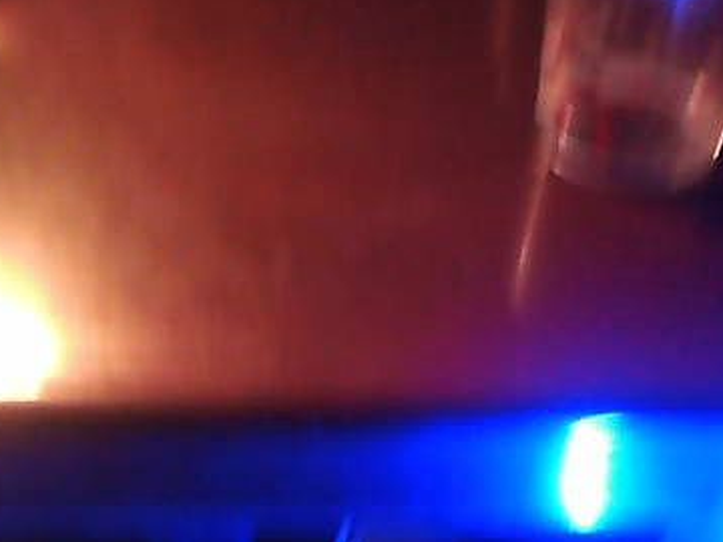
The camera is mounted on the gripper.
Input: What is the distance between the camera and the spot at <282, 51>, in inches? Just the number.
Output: 15.7
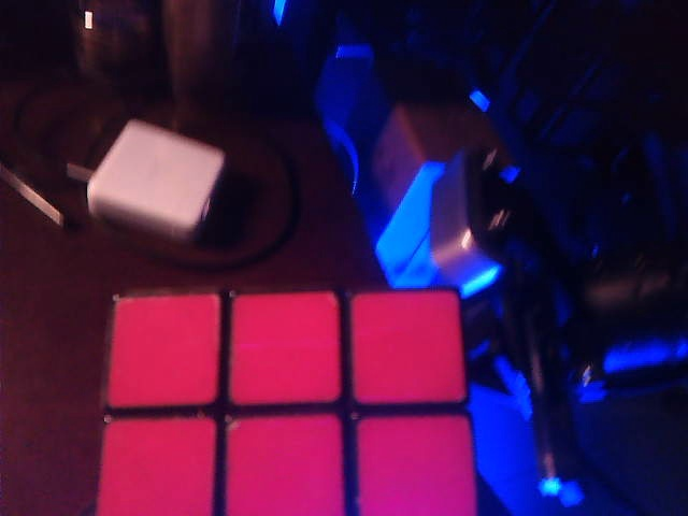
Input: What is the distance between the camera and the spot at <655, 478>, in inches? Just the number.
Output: 51.3
